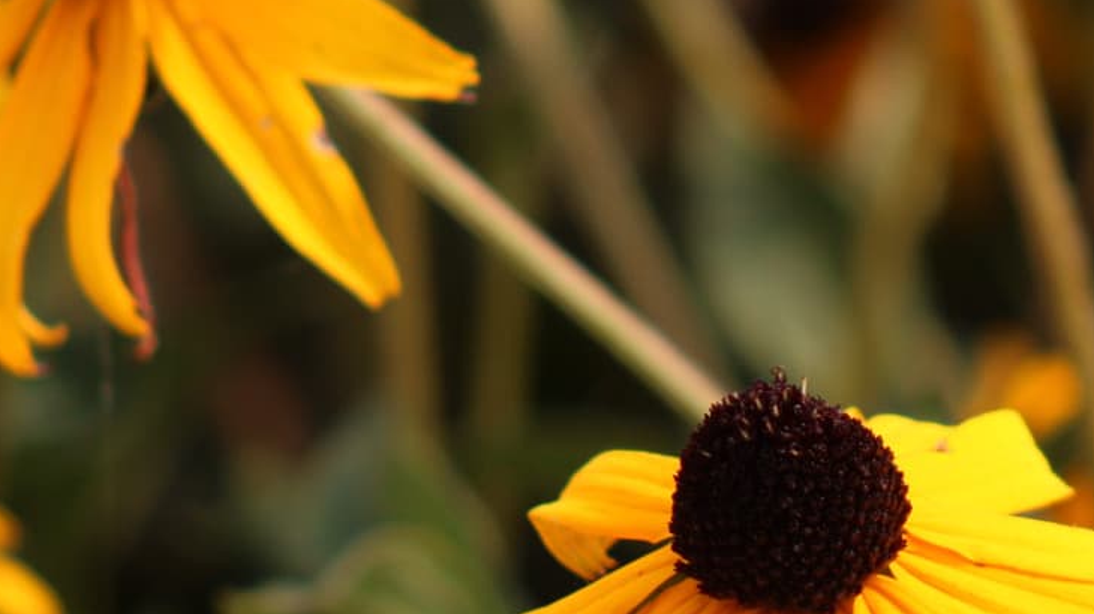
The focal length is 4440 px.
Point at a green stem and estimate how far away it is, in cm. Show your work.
Position in the image: (532, 255)
Endpoints: (331, 86), (705, 405)
Size in pixels = √((705 − 331)² + (405 − 86)²) = 492 px
True size ≈ 4.0 cm
Depth = focal length × true size / size in pixels = 4440 × 4.0 / 492 = 36.1 cm
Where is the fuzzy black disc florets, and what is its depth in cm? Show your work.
Position in the image: (786, 502)
Endpoints: (679, 457), (898, 548)
Size in pixels = √((898 − 679)² + (548 − 457)²) = 237 px
True size ≈ 1.7 cm
Depth = focal length × true size / size in pixels = 4440 × 1.7 / 237 = 31.8 cm
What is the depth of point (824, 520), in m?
0.32
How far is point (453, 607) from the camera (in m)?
0.41
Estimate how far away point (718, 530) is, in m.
0.32
